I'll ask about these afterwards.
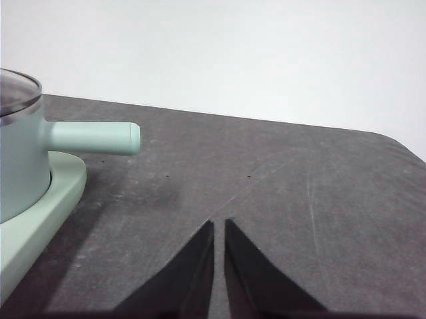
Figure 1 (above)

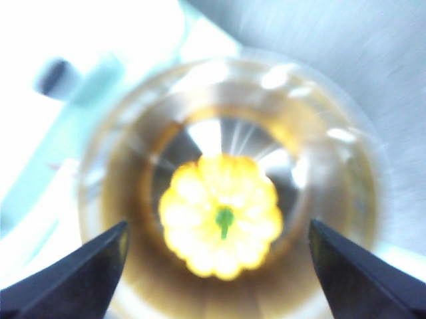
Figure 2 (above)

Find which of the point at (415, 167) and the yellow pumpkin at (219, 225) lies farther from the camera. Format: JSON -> {"estimate": "point at (415, 167)"}
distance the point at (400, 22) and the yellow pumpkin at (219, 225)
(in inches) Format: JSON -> {"estimate_in": 9.8}
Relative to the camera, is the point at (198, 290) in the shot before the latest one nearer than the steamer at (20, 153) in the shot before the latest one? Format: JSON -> {"estimate": true}
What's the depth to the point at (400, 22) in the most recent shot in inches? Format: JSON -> {"estimate_in": 10.7}
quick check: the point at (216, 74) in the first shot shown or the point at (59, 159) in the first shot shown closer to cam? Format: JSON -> {"estimate": "point at (59, 159) in the first shot shown"}
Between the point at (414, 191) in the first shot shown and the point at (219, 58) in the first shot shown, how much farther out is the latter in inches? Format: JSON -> {"estimate_in": 6.8}
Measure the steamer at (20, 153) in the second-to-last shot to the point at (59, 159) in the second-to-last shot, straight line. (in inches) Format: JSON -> {"estimate_in": 4.0}
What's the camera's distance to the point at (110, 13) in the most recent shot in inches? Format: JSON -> {"estimate_in": 7.1}
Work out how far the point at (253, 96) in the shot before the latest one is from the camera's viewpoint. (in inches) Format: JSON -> {"estimate_in": 28.2}
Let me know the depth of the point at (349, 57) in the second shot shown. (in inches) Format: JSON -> {"estimate_in": 10.8}
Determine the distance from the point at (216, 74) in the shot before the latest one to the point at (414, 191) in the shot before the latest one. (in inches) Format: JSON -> {"estimate_in": 18.0}
